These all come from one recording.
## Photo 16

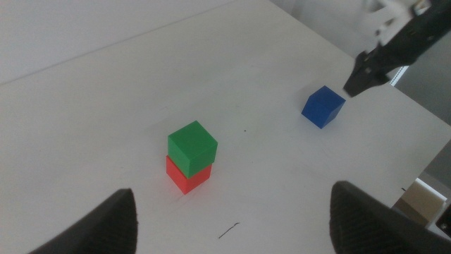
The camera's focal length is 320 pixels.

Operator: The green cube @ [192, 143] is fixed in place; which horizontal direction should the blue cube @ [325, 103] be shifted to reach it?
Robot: left
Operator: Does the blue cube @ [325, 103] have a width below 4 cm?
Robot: no
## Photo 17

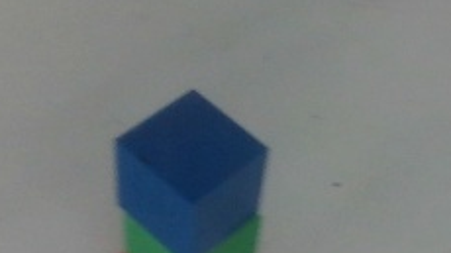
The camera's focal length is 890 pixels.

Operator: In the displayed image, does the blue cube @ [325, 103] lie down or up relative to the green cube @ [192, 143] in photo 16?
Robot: up
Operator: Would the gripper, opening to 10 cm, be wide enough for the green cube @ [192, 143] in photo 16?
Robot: yes
